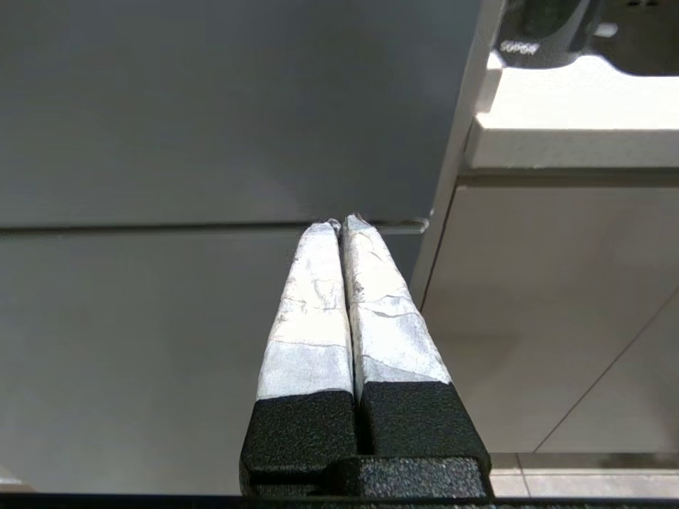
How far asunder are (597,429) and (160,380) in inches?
32.37

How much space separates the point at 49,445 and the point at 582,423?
93.5 cm

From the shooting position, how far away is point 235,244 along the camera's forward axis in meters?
0.388

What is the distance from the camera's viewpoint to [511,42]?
48.1cm

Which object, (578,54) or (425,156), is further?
(578,54)

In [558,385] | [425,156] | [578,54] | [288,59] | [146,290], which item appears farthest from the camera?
[558,385]

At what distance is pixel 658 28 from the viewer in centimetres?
53.5

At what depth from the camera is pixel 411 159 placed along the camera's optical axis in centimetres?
34.4

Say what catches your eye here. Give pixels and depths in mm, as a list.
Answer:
- grey fridge door (126, 141): 309 mm

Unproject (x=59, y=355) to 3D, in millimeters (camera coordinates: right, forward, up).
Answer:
(-321, 492, -115)

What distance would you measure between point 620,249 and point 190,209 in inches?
19.11

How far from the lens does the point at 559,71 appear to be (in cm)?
49.6

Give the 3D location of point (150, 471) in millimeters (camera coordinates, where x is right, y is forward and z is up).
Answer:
(-333, 768, -382)

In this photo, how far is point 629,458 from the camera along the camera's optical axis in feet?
3.515

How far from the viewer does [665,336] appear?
692 mm

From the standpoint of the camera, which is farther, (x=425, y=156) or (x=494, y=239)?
(x=494, y=239)

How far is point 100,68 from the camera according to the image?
272 millimetres

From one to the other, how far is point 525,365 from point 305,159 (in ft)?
1.840
